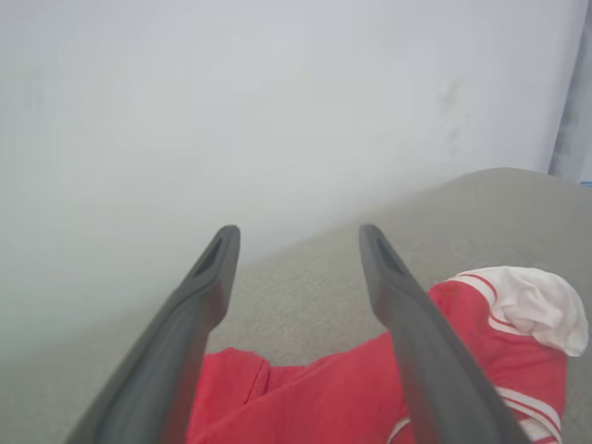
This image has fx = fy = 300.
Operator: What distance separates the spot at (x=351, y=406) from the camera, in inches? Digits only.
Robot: 7.7
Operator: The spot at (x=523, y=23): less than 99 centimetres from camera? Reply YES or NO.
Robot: YES.
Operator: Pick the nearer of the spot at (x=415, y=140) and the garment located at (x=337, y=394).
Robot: garment located at (x=337, y=394)
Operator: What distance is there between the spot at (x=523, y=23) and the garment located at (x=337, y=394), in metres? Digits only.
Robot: 0.832
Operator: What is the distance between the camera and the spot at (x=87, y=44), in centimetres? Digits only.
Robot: 38.3
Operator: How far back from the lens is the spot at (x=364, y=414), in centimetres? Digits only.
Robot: 19.3
